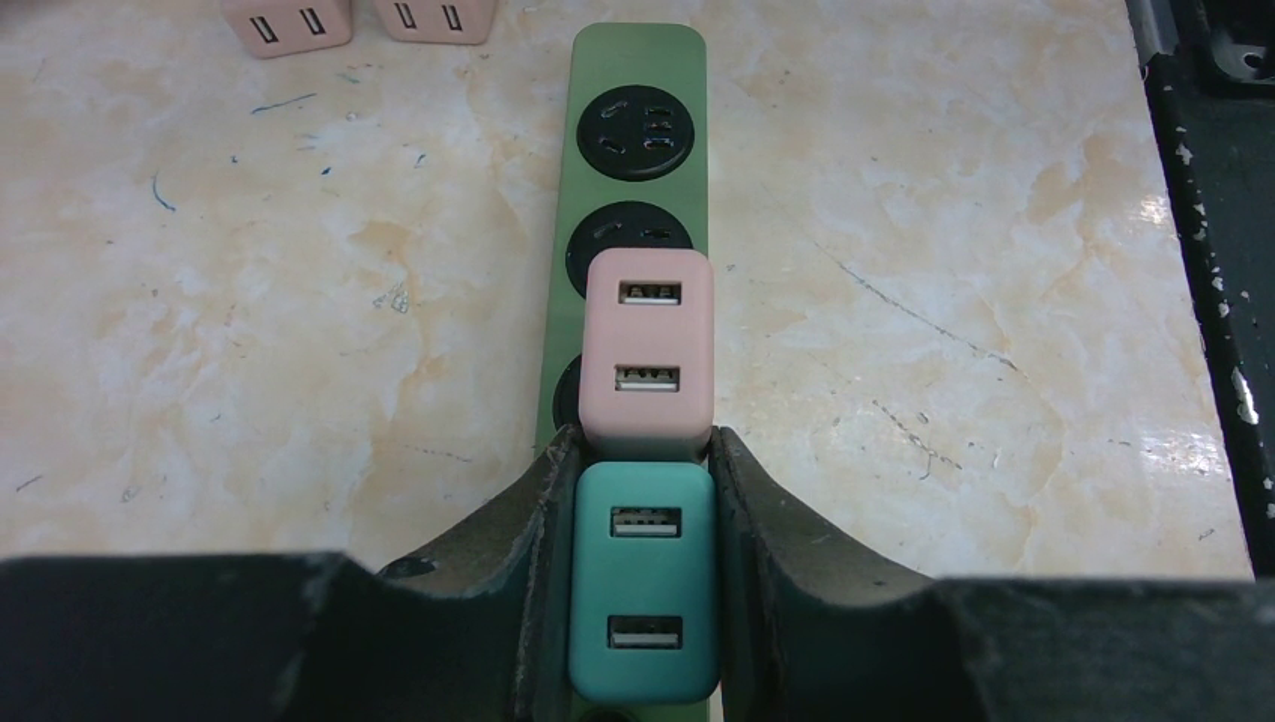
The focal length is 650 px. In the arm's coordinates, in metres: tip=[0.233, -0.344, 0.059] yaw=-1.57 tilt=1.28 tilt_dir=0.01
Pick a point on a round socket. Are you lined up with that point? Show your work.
Round socket: at (635, 131)
Spot straight below the gripper: (648, 445)
Error right in the picture ≈ -0.005 m
Error up in the picture ≈ 0.105 m
Picture right, in the arm's axes = (cos(yaw), sin(yaw)) = (cos(-1.57), sin(-1.57)) = (0.001, -1.000)
Picture up, in the arm's axes = (-sin(yaw), cos(yaw)) = (1.000, 0.001)
Move = error right * picture right + error up * picture up = -0.005 * (0.001, -1.000) + 0.105 * (1.000, 0.001) = (0.105, 0.005) m
Goal = tip + move = (0.233, -0.344) + (0.105, 0.005) = (0.338, -0.339) m
Distance to move = sqrt(0.105^2 + 0.005^2) = 0.105 m
Lined up (within 0.02 m)? 0.105 >= 0.02, so no
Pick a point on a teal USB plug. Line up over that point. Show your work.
Teal USB plug: at (644, 557)
Spot straight below the gripper: (648, 445)
Error right in the picture ≈ 0.001 m
Error up in the picture ≈ -0.029 m
Picture right, in the arm's axes = (cos(yaw), sin(yaw)) = (cos(-1.57), sin(-1.57)) = (0.001, -1.000)
Picture up, in the arm's axes = (-sin(yaw), cos(yaw)) = (1.000, 0.001)
Move = error right * picture right + error up * picture up = 0.001 * (0.001, -1.000) + (-0.029) * (1.000, 0.001) = (-0.029, -0.001) m
Goal = tip + move = (0.233, -0.344) + (-0.029, -0.001) = (0.204, -0.345) m
Distance to move = sqrt((-0.029)^2 + (-0.001)^2) = 0.029 m
Already lined up (within 0.02 m)? 0.029 >= 0.02, so no
